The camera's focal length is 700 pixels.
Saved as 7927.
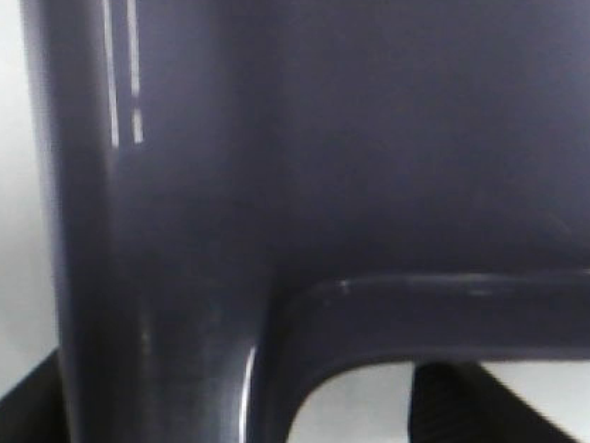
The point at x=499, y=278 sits 13.2 cm from the camera.
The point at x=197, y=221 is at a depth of 12.5 cm.
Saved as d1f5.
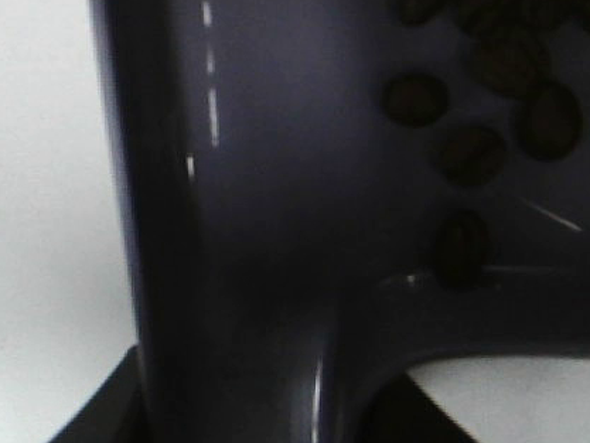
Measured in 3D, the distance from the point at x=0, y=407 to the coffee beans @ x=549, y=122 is 12.9 cm.
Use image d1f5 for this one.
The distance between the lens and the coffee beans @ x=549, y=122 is 11.3 cm.
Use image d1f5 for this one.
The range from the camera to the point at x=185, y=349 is 12.9 cm.
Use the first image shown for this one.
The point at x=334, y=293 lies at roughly 13.1 cm from the camera.
